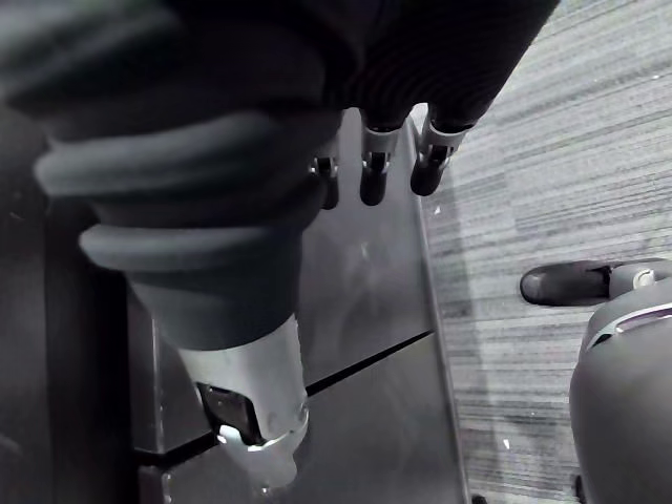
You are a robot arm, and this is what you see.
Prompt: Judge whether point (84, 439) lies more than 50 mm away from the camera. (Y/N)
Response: Y

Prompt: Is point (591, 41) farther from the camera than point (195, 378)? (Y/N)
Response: Y

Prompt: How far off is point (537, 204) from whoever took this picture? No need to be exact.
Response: approx. 557 mm

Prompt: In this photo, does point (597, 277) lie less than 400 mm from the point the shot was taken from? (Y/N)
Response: N

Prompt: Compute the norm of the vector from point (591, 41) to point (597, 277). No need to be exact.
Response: approx. 407 mm

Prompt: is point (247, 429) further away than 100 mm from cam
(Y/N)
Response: N

